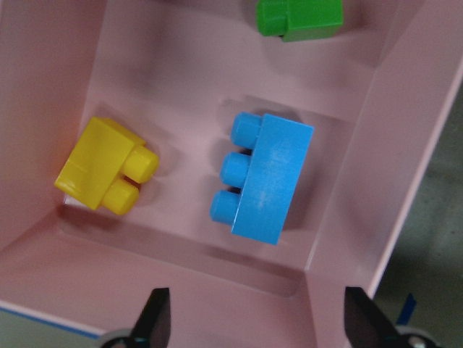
<question>What planar nudge makes the fingers point straight at the box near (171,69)? Reply in plain English.</question>
<answer>2.5 inches left and 5.1 inches up in the tool frame.</answer>
<question>How far away is the blue brick from the hand's fingertips? Reply in plain English.</question>
<answer>I'd put it at 4.3 inches.</answer>
<question>how far forward along the gripper's axis is the box relative to the finger tips
Reply in plain English.</question>
<answer>Roughly 5.0 inches.</answer>
